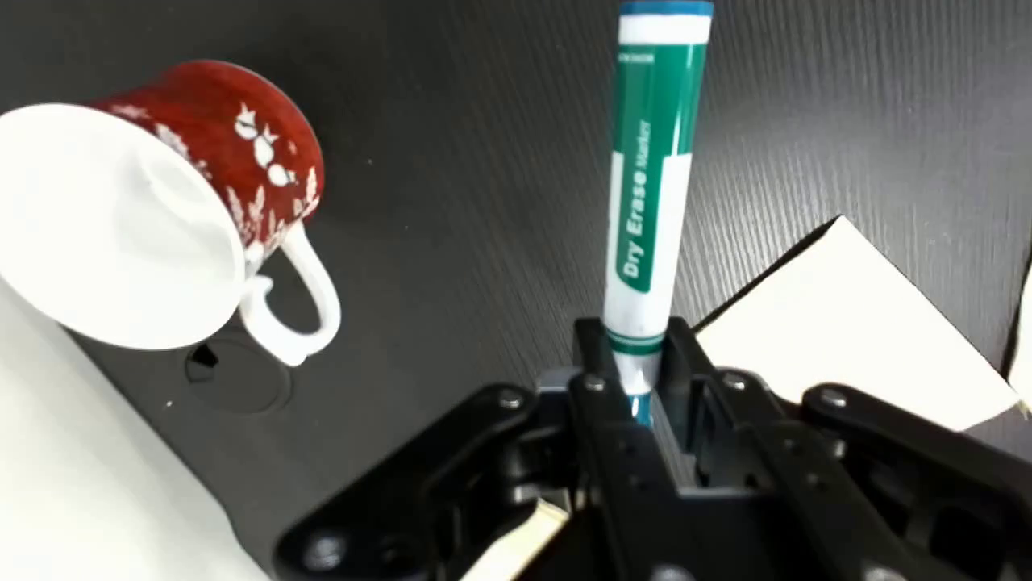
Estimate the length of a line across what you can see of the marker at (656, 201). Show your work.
Physical size ≈ 1.7 cm
Opposite edges: (610, 195), (686, 206)
Apparent size = √((686 − 610)² + (206 − 195)²) = 77 px
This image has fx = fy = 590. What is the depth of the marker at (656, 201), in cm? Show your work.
Depth = focal length × physical size / apparent size = 590 × 1.7 / 77 = 13.0 cm
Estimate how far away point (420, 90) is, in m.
0.259
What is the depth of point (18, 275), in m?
0.209
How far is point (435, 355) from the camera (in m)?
0.332
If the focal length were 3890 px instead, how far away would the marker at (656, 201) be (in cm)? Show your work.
Depth = focal length × physical size / apparent size = 3890 × 1.7 / 77 = 85.9 cm
